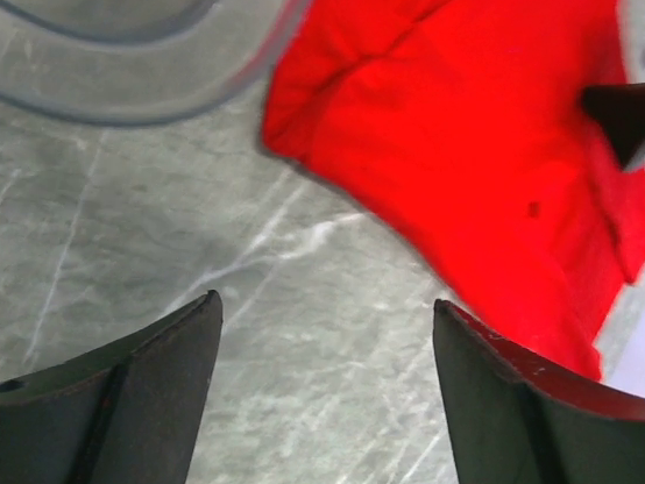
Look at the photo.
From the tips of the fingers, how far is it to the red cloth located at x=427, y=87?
~14.9 cm
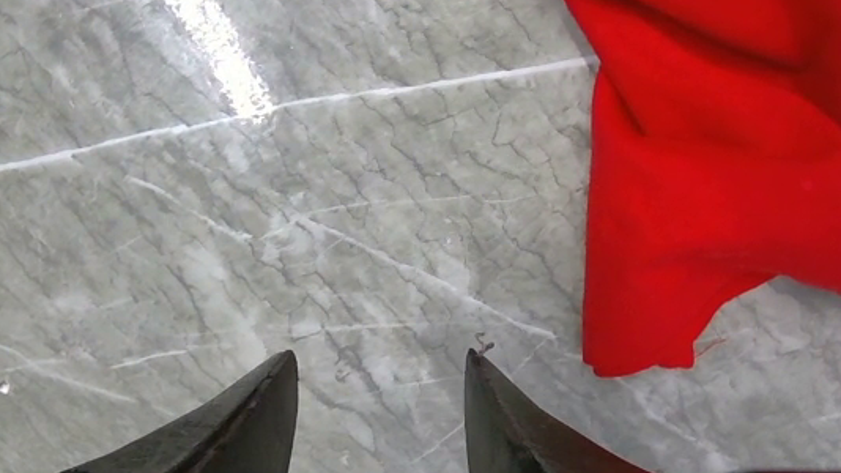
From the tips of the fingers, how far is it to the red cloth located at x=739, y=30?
~12.6 cm
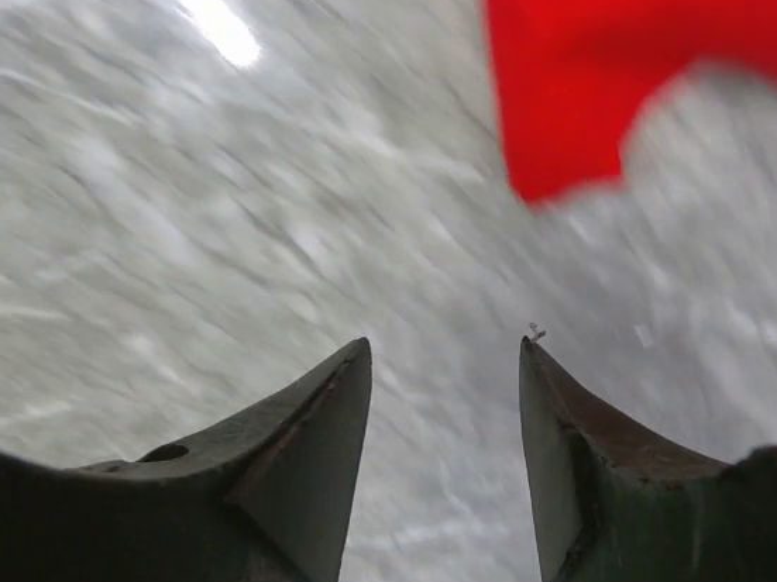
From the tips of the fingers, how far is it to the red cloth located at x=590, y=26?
~9.6 cm
